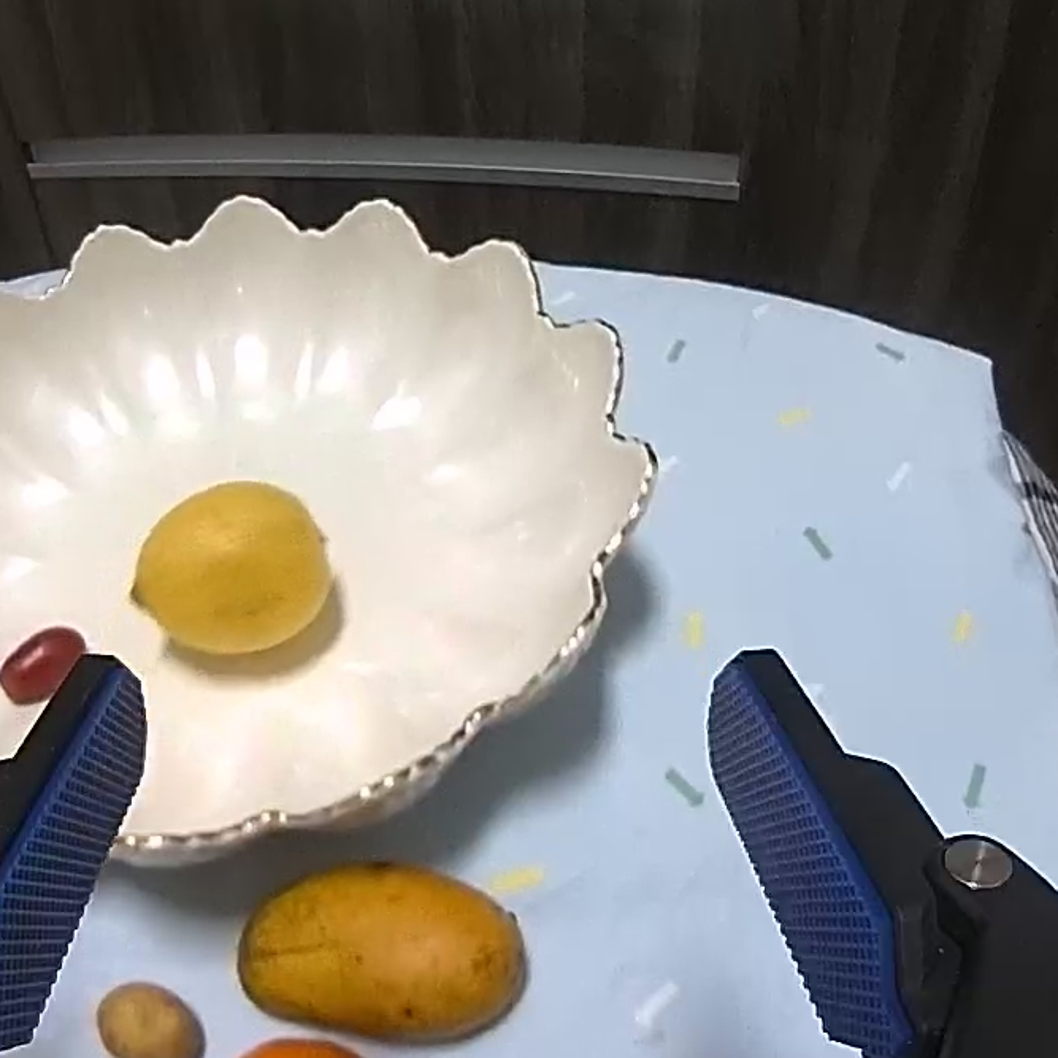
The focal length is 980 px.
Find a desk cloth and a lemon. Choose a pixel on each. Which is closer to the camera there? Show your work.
Desk cloth: pixel (825, 521), depth ≈ 34.8 cm
Lemon: pixel (233, 568), depth ≈ 28.6 cm
Depths: 28.6 < 34.8
Answer: lemon
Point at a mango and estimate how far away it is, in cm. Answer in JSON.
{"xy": [384, 952], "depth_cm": 21.7}
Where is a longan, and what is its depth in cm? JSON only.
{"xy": [146, 1028], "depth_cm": 21.1}
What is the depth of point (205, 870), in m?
0.266
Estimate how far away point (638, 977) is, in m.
0.232
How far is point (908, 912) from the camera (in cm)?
6.7
